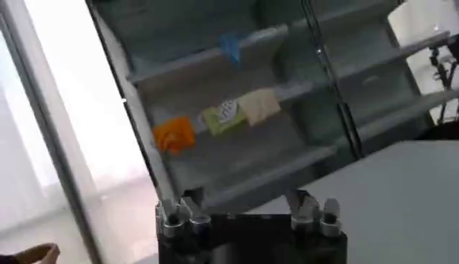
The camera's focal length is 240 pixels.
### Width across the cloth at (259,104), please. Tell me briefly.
The cloth at (259,104) measures 0.19 meters across.

